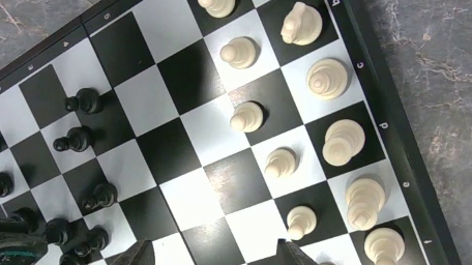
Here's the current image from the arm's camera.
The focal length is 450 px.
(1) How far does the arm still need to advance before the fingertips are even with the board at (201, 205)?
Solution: 8.5 cm
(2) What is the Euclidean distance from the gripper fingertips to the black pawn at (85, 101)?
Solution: 16.0 cm
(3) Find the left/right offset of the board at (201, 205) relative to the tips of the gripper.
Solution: left 0.8 cm
